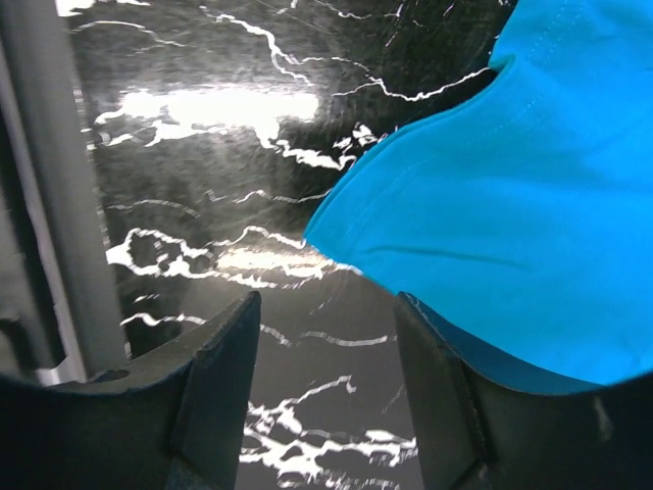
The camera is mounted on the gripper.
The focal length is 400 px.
Please say distance from gripper finger tip until the fabric at pixel <502, 209>. Answer in inches.
=> Close to 3.6 inches.
